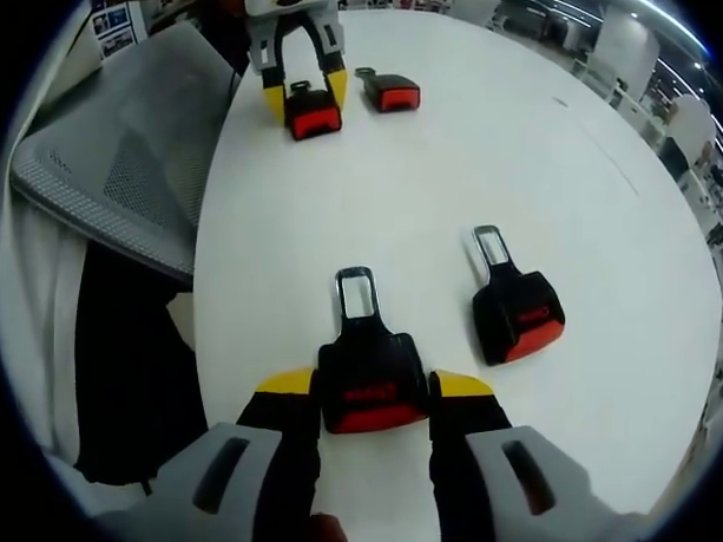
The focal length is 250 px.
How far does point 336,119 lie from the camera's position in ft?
0.698

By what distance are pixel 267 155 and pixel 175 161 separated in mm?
106

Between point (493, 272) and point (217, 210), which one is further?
point (217, 210)

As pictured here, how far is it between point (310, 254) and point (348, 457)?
0.428 ft

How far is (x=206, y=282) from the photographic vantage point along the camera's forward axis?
0.157m

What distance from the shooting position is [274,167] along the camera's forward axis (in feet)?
0.683

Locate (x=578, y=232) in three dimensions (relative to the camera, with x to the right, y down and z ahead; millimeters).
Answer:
(219, -39, 179)

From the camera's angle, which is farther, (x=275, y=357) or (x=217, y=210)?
(x=217, y=210)

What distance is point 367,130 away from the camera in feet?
0.763

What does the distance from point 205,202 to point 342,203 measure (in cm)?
13.0

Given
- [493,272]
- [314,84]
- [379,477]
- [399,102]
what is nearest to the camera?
[379,477]

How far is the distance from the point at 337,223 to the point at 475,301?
4.24 inches

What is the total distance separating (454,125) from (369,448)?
31.6 centimetres

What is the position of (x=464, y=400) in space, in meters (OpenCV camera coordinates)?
(0.038, 0.049, 0.078)

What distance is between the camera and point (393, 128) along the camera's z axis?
0.235 m

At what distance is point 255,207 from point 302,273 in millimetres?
77

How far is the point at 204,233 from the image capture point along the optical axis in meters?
0.177

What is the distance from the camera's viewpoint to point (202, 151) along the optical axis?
23.5 cm

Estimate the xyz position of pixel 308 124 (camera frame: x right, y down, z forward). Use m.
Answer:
(-0.052, -0.141, 0.208)

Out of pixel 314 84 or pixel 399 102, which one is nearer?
pixel 399 102

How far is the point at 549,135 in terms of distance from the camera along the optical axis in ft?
0.829

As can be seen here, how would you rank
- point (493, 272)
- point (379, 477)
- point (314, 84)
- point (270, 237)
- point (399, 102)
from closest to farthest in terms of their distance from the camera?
point (379, 477) < point (493, 272) < point (270, 237) < point (399, 102) < point (314, 84)

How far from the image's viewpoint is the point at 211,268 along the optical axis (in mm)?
162
